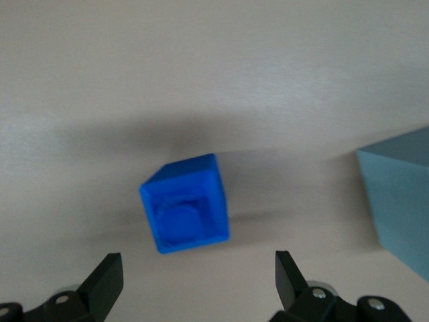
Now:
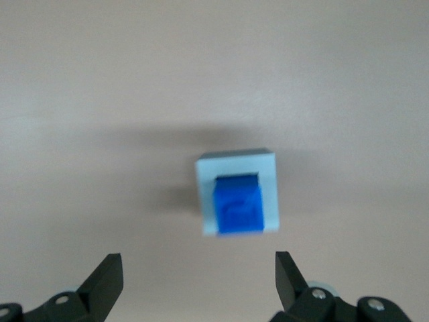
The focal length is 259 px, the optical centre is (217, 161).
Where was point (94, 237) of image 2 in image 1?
[183, 306]
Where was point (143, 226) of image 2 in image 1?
[268, 275]
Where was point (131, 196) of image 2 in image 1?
[242, 228]
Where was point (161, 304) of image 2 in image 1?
out of view
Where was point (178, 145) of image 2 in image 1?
[318, 128]
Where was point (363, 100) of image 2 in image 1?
out of view
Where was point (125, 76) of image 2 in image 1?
[207, 15]
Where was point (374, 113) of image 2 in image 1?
out of view
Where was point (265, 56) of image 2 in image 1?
out of view
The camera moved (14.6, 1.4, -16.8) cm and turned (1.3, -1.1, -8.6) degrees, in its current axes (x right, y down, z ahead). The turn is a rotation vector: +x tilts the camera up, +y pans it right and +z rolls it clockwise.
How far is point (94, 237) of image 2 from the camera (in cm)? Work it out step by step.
Match in image 1: (183, 306)
Lens distortion: small
Corrected for the turn = (183, 306) rotated by (-1.3, 1.1, 8.6) degrees = (166, 307)
Disparity in x = 166 - 94 = 72 px
Pixels from centre = 166 - 217 = -51 px
Depth = (focal length * move right - pixels from centre * move ahead) / disparity = (259 * 14.6 - (-51) * (-16.8)) / 72 = (3781.4 - 856.8) / 72 = 2924.6 / 72 = 40.6 cm
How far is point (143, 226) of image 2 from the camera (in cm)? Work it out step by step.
Match in image 1: (268, 275)
Lens distortion: small
Corrected for the turn = (268, 275) rotated by (-1.3, 1.1, 8.6) degrees = (255, 289)
Disparity in x = 255 - 143 = 112 px
Pixels from centre = 255 - 217 = 38 px
Depth = (focal length * move right - pixels from centre * move ahead) / disparity = (259 * 14.6 - 38 * (-16.8)) / 112 = (3781.4 - (-638.4)) / 112 = 4419.8 / 112 = 39.5 cm
